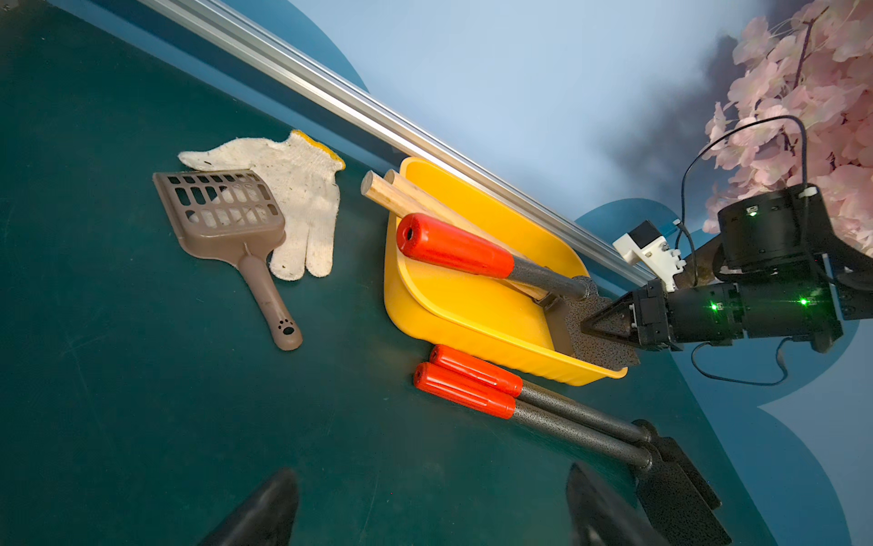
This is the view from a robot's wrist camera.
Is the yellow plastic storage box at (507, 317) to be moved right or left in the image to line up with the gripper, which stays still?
left
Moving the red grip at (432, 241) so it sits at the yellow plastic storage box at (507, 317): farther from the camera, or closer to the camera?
farther
